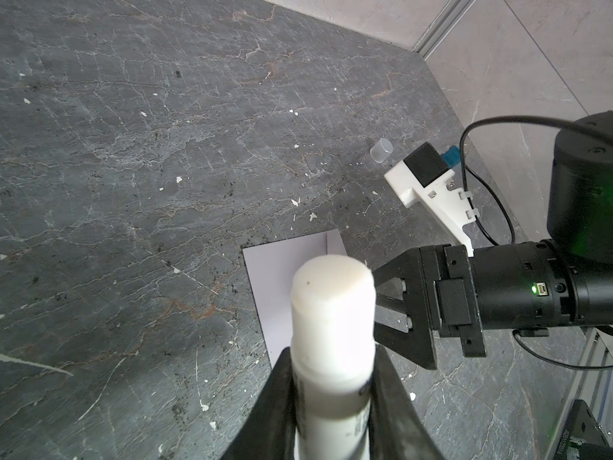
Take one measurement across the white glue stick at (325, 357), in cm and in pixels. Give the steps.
Real size ≈ 2.2 cm
Edges: (291, 357), (374, 357)
Apparent size = 374 − 291 = 83 px
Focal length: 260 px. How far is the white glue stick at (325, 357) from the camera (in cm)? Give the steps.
Distance from the camera = focal length × real size ÷ apparent size = 260 × 2.2 ÷ 83 = 6.9 cm
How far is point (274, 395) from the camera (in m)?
0.074
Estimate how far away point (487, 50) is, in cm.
60.3
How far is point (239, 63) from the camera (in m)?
0.328
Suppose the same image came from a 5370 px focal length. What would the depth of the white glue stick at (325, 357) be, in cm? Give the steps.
Distance from the camera = focal length × real size ÷ apparent size = 5370 × 2.2 ÷ 83 = 142.3 cm
